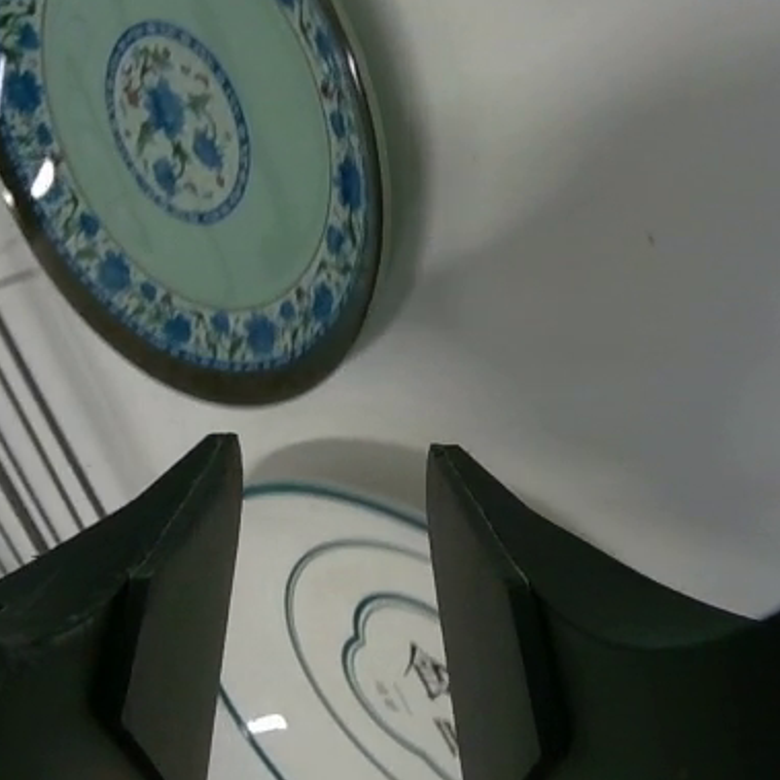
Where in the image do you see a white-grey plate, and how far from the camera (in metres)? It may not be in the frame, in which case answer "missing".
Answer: (348,667), 0.28 m
